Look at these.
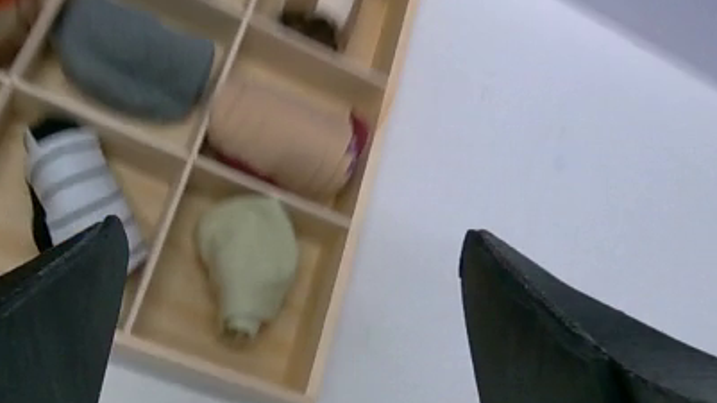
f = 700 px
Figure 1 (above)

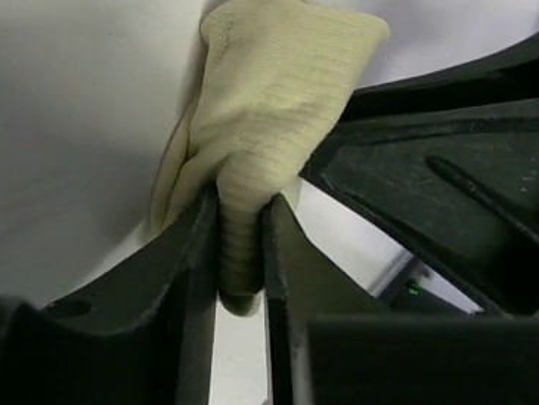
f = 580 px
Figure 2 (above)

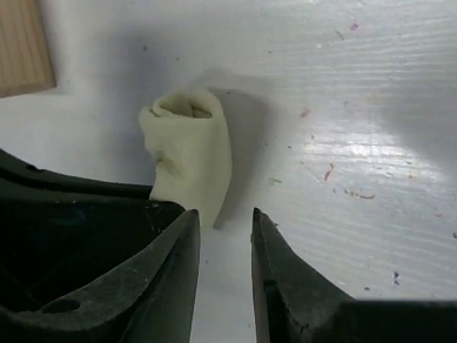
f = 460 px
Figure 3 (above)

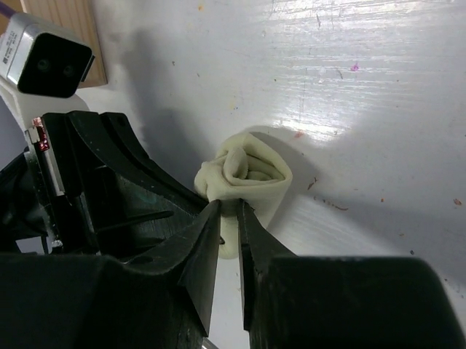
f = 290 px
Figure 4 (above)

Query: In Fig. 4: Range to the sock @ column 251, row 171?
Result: Maybe 16 cm.
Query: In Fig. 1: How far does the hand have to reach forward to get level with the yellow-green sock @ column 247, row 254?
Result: 14 cm forward.
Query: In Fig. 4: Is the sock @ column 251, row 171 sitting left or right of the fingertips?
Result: Should be right.
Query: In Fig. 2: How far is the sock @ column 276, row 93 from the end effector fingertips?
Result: Distance is 3 cm.
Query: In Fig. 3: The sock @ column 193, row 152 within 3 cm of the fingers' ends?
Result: no
